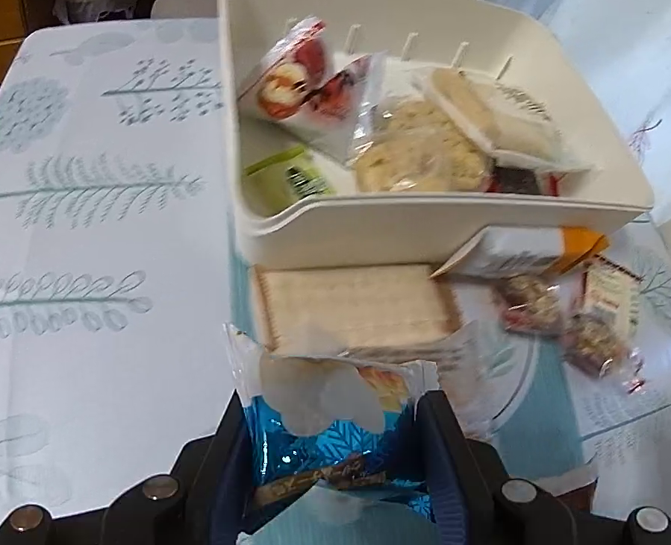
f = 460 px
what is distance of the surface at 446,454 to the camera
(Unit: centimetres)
I'd say 8.6 cm.
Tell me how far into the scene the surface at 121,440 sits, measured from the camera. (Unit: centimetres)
Its depth is about 22.1 cm.
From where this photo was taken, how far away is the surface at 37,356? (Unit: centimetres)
Close to 22.7 cm.
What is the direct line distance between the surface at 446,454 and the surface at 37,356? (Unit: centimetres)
I get 24.4 cm.
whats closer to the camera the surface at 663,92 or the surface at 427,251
The nearer one is the surface at 427,251.
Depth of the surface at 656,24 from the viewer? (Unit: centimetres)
Around 39.6 cm.
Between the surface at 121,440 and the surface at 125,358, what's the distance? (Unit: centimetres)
Around 4.8 cm.
